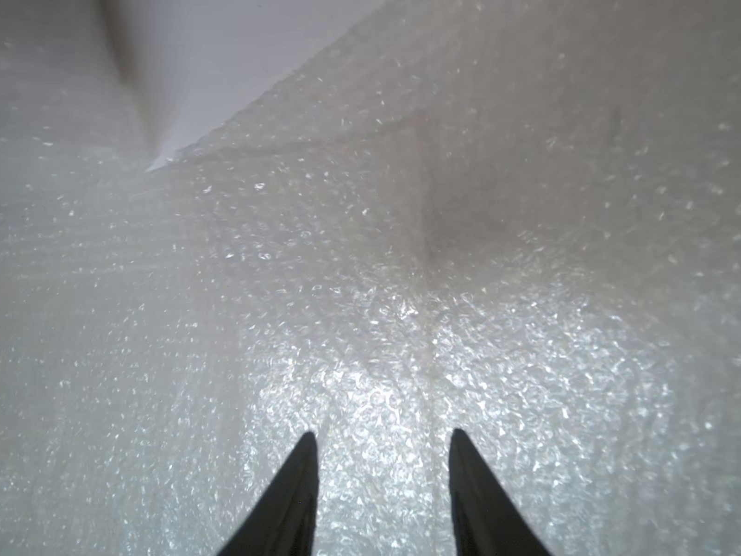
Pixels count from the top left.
Q: Relative to the gripper's current aim, how far over and up or down is the bubble wrap sheet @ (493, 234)? (in cm) No need to be exact.
A: Right: 6cm; up: 4cm.
Q: Tell me the along-axis distance from the gripper's tips to the bubble wrap sheet. (in cm) No need to be exact.
A: 8cm.
